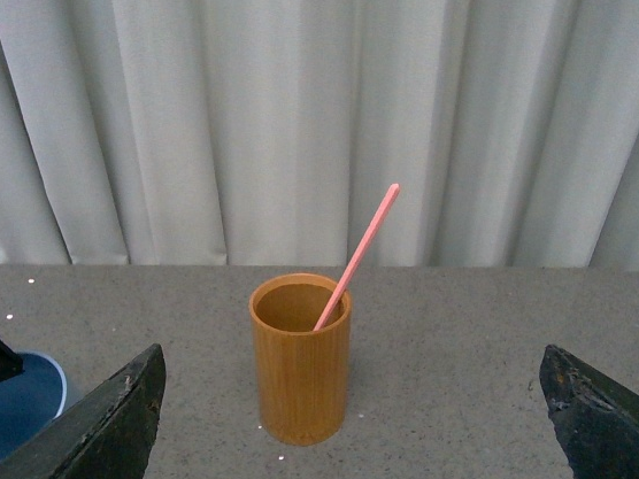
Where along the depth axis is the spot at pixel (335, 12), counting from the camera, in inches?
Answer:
Depth: 19.5 in.
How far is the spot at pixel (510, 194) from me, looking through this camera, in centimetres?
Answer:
Approximately 61.6 cm.
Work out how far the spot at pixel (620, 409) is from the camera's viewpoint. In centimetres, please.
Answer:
Roughly 7.8 cm.
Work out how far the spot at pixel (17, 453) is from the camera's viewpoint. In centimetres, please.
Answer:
Roughly 6.5 cm.
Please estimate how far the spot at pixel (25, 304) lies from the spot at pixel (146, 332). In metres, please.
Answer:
The distance is about 0.178 m.
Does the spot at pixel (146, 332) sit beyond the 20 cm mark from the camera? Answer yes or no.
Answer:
yes
